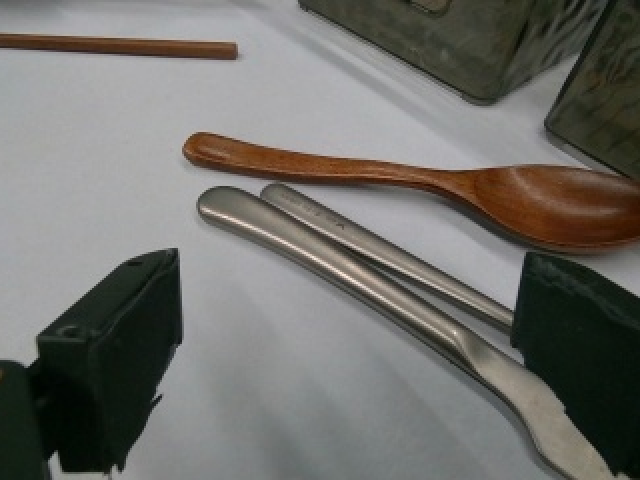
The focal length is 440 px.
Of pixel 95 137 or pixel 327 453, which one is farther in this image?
pixel 95 137

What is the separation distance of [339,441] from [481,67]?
173 millimetres

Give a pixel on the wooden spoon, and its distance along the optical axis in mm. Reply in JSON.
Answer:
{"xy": [483, 191], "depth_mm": 163}

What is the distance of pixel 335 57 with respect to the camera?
0.786ft

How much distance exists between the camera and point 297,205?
16.6cm

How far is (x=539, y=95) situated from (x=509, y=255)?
0.352ft

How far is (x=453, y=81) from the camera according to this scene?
0.709 ft

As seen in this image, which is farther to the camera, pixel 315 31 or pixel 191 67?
pixel 315 31

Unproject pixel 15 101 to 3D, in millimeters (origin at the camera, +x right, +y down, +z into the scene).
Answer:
(-153, -70, 210)

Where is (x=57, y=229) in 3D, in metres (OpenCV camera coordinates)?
(-0.100, -0.004, 0.160)

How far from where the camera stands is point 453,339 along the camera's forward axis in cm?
13.3

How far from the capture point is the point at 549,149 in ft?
0.640

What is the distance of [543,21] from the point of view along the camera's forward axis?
19.4 cm

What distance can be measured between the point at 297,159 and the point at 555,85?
0.146 m

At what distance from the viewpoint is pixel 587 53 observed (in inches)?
6.70

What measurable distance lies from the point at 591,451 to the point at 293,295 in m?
0.094

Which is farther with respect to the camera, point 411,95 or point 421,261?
point 411,95

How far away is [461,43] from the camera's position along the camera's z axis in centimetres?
20.3
